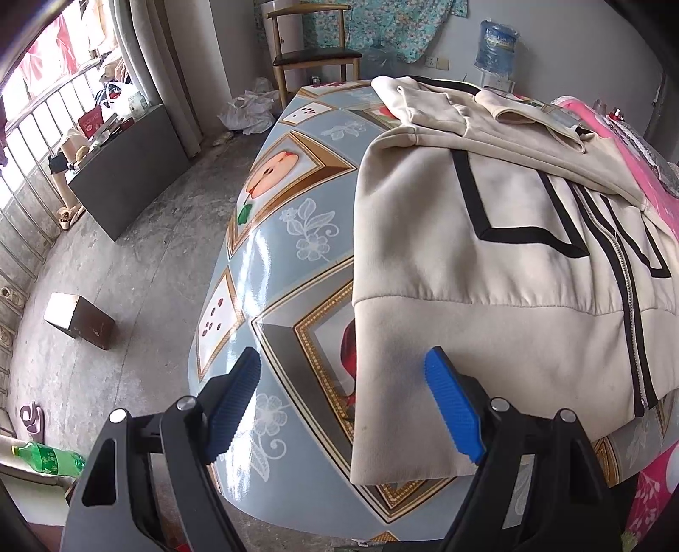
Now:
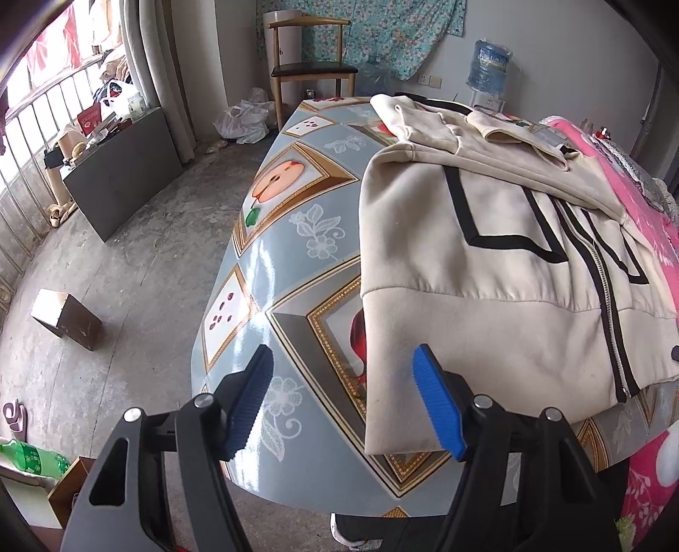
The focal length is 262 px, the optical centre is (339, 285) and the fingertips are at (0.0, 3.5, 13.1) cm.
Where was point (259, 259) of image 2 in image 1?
[248, 262]
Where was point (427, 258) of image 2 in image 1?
[431, 256]
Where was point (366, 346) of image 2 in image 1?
[356, 363]
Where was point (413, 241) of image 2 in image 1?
[415, 237]
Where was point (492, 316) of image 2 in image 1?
[502, 325]
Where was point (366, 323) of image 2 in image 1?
[357, 337]
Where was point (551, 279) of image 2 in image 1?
[571, 277]
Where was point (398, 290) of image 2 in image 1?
[393, 299]
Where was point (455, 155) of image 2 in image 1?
[463, 137]
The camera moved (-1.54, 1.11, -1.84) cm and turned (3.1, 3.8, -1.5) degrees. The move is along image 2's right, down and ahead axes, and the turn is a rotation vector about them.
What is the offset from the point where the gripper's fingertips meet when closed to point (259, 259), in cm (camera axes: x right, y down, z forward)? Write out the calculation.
Same point in image 1: (248, 262)
Lens distortion: small
Corrected for the turn = (248, 262) rotated by (-3.1, -3.8, 1.5) degrees = (229, 273)
Disparity in x = 229 − 259 = -30 px
Pixels from centre = 229 − 339 = -110 px
Depth = (focal length × move right − pixels from centre × move ahead) / disparity = (262 × (-1.54) − (-110) × (-1.84)) / (-30) = (-403.48 − 202.4) / (-30) = -605.88 / (-30) = 20.2 cm
Right of the camera ≈ -6.3 cm
Down from the camera ≈ -2.1 cm
Offset = (right, down, depth) − fingertips = (-6.3, -2.1, 20.2) − (0.0, 3.5, 13.1) = (-6.3, -5.6, 7.1) cm
If I closed now, would that point be between the fingertips? no
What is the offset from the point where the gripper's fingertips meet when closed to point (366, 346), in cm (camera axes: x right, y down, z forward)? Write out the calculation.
Same point in image 1: (356, 363)
Lens distortion: small
Corrected for the turn = (356, 363) rotated by (-3.1, -3.8, 1.5) degrees = (336, 379)
Disparity in y = 379 − 346 = 33 px
Pixels from centre = 379 − 285 = 94 px
Depth = (focal length × move down − pixels from centre × move ahead) / disparity = (262 × 1.11 − 94 × (-1.84)) / 33 = (290.82 − (-172.96)) / 33 = 463.78 / 33 = 14.1 cm
Right of the camera = (x − centre x) × depth / focal length = (366 − 339) × 14.1 / 262 = 1.5 cm
Down from the camera = (y − centre y) × depth / focal length = (346 − 285) × 14.1 / 262 = 3.3 cm
Offset = (right, down, depth) − fingertips = (1.5, 3.3, 14.1) − (0.0, 3.5, 13.1) = (1.5, -0.2, 1.0) cm
If I closed now, would that point be between the fingertips? maybe
